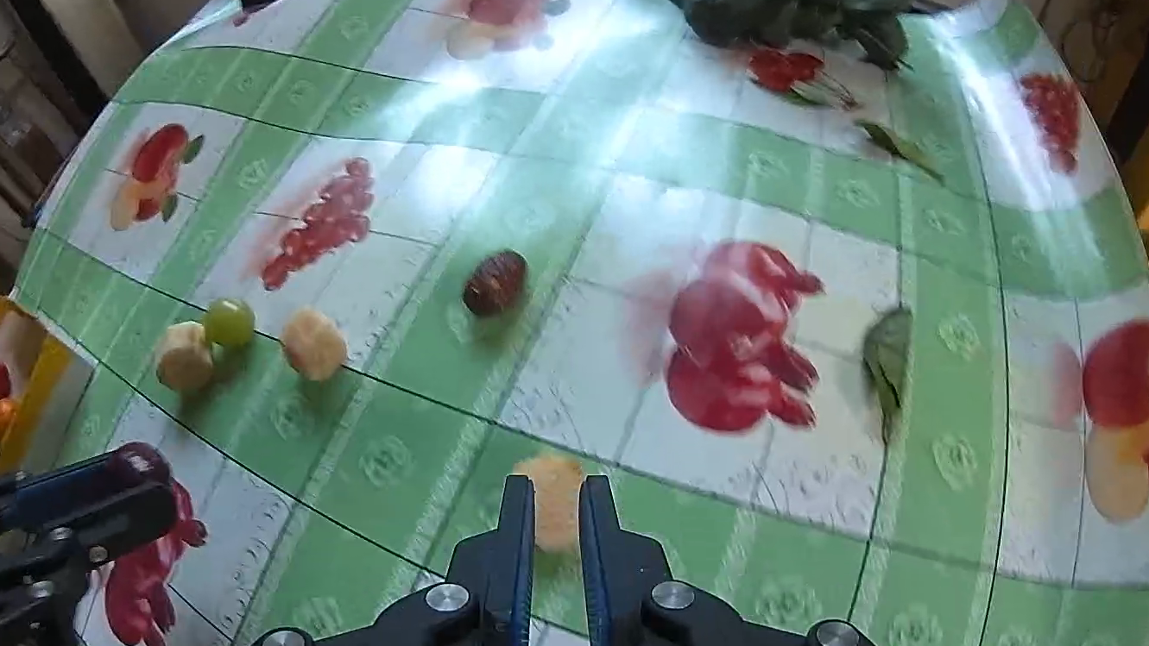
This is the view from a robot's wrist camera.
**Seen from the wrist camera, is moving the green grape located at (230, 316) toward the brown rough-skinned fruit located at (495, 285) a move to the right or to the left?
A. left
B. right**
B

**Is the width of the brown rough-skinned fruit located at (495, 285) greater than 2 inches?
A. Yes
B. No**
B

